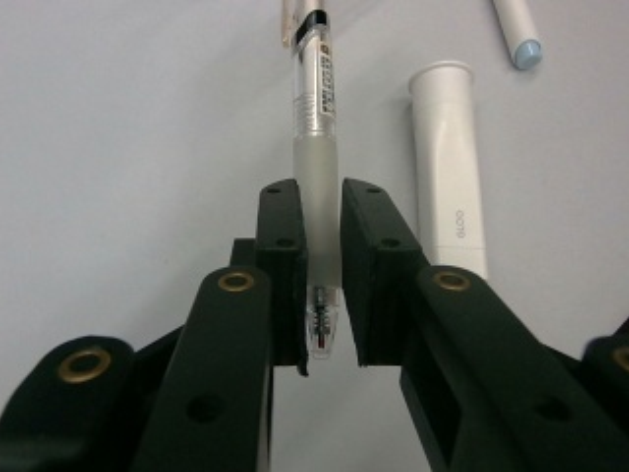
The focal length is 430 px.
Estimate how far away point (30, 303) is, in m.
0.162
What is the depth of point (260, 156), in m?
0.184
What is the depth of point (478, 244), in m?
0.152
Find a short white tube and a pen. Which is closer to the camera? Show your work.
Short white tube: at (451, 231), depth ≈ 15.3 cm
Pen: at (307, 36), depth ≈ 10.5 cm
Comparison: 10.5 < 15.3
Answer: pen
